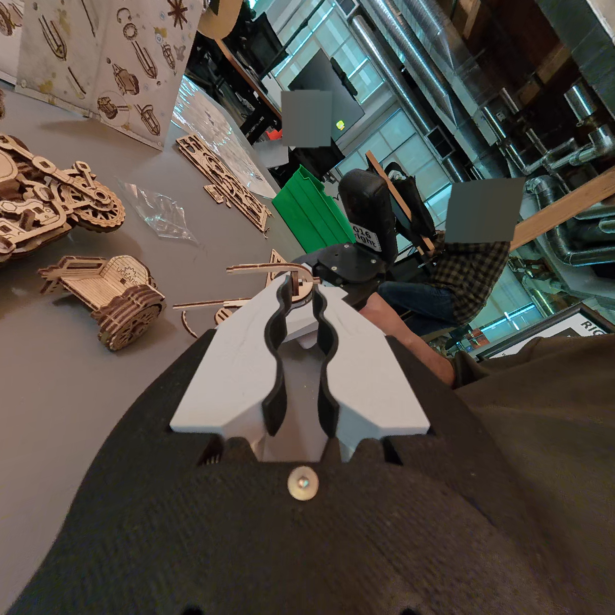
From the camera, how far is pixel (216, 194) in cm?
38.2 cm
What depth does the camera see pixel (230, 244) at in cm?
34.1 cm
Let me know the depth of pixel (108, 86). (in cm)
25.2 cm
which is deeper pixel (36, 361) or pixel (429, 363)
pixel (429, 363)
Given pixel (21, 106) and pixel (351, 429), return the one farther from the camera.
pixel (21, 106)
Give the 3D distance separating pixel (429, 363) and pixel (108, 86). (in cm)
50.4 cm
